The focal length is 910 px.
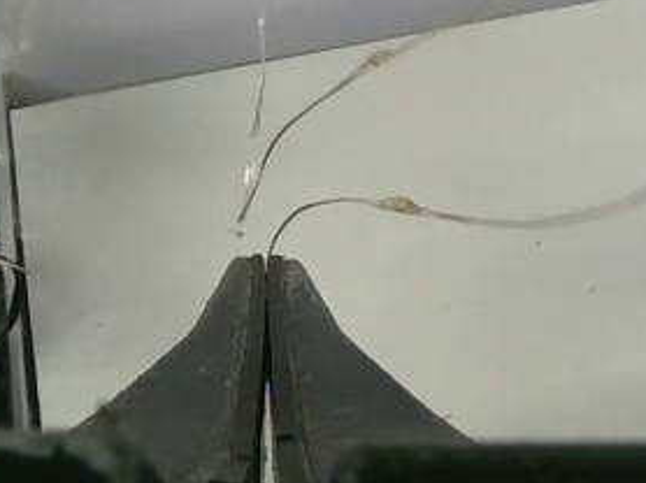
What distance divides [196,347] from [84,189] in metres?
0.682

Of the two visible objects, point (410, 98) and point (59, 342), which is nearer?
point (59, 342)

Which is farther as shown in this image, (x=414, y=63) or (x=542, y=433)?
(x=414, y=63)

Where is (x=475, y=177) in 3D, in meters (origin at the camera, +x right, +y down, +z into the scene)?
(0.128, -0.055, 0.777)

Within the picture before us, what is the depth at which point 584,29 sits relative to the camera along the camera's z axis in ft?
2.892

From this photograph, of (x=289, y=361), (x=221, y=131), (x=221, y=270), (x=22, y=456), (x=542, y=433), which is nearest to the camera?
(x=22, y=456)

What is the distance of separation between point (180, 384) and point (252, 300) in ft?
0.095

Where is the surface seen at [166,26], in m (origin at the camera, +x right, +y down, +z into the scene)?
(-0.148, -0.202, 0.836)

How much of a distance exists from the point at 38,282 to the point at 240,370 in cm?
64.7

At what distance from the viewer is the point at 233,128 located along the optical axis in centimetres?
79.8

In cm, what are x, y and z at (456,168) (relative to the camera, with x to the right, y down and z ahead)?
(11.3, -6.3, 78.1)

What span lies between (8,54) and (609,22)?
1.893ft

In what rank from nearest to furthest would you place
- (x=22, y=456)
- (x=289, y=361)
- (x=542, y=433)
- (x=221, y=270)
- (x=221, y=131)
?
(x=22, y=456) < (x=289, y=361) < (x=542, y=433) < (x=221, y=270) < (x=221, y=131)

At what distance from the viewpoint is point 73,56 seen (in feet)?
2.753

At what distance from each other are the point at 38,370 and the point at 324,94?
348 mm

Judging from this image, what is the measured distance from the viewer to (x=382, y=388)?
0.303 feet

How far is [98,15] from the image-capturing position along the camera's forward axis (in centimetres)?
80.4

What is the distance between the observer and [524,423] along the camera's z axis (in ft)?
2.160

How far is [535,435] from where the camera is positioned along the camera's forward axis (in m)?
0.654

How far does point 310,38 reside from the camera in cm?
89.4

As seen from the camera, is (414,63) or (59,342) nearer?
(59,342)

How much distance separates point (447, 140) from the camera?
79.7 cm

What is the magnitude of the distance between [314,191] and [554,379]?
24.1 cm
